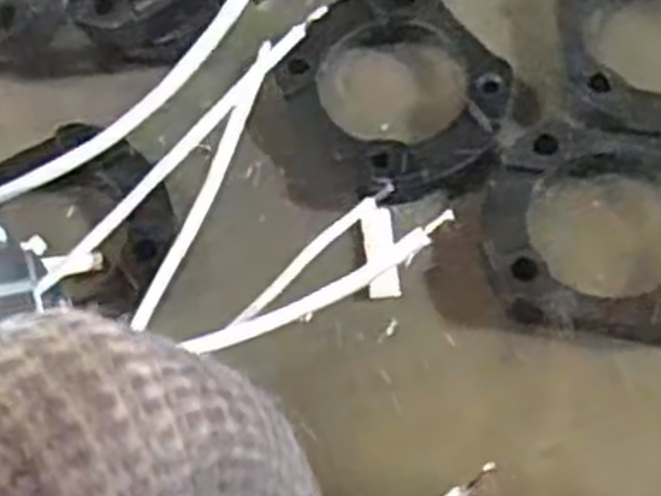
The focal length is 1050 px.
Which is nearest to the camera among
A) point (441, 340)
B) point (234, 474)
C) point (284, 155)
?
point (234, 474)

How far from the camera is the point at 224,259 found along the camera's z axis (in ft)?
0.84

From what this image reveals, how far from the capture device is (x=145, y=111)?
0.880 ft

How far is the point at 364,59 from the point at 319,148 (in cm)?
3.1

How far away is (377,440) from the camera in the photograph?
231 millimetres

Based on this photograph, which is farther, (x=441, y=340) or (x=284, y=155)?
(x=284, y=155)

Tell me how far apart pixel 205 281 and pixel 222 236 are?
13 mm

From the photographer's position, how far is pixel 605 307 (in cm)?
23.0

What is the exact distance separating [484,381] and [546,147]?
0.06 meters

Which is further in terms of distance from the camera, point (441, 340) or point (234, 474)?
point (441, 340)

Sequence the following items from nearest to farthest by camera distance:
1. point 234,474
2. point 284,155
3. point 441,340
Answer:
point 234,474
point 441,340
point 284,155

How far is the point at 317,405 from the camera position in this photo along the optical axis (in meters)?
0.23

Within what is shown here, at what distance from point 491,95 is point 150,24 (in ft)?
0.28

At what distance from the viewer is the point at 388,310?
0.25 m

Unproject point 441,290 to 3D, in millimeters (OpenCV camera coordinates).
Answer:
(26, 10, 247)

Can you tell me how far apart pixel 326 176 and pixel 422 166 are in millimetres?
26

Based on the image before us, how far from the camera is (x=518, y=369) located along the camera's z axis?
0.24 m

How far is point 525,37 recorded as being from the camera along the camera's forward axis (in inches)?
10.90

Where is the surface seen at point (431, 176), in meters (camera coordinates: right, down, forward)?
(0.024, -0.017, 0.250)

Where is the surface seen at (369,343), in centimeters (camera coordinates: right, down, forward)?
(0.9, 2.2, 24.2)

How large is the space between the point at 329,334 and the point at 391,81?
0.07 metres

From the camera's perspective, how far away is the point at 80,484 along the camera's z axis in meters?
0.07
